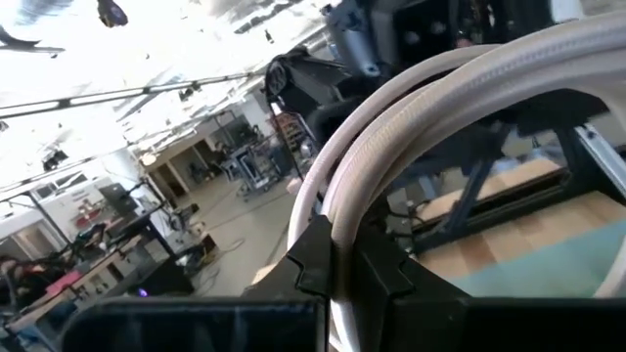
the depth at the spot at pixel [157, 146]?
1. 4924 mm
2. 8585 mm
1.

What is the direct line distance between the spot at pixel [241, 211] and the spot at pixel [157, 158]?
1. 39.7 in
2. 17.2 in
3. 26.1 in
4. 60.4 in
4.

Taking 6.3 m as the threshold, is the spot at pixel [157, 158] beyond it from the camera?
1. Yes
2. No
2.

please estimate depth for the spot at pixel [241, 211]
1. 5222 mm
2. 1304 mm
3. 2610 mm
1.

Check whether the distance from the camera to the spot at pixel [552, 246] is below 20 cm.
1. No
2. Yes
1.

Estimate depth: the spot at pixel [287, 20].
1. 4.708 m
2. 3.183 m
1.

